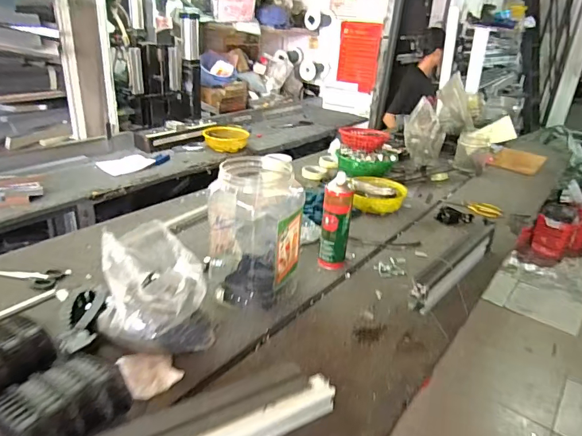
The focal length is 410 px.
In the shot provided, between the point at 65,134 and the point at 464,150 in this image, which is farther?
the point at 65,134

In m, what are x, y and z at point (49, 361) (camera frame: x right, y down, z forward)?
(-0.392, 0.233, 0.674)

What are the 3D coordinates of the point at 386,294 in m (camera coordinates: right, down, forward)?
(0.220, 0.176, 0.953)

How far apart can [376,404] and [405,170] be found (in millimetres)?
1351

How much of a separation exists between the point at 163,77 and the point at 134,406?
2.183m

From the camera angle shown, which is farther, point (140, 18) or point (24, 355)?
point (140, 18)

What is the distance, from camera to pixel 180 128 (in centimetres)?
245.3

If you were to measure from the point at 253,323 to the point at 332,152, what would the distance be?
128.5cm

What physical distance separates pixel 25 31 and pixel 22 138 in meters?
0.483

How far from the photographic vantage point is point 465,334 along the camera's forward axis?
2.530 m

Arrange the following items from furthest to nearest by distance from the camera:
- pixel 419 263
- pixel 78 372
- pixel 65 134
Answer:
pixel 65 134, pixel 419 263, pixel 78 372

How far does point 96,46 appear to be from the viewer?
2060 mm

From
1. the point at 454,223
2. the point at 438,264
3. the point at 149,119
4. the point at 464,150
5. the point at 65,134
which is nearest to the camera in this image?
the point at 438,264

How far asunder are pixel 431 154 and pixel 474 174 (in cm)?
21.0

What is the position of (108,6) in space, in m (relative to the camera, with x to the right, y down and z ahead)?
(-0.900, -1.048, 2.050)

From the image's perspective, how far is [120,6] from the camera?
2.101m

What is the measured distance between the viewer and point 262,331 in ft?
2.673

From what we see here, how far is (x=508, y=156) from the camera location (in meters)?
2.109

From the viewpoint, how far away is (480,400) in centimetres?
215.7

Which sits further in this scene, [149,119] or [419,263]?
[149,119]

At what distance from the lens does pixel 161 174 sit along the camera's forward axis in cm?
205.6

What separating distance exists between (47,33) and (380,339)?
1.900 meters

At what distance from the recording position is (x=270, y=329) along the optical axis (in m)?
0.824
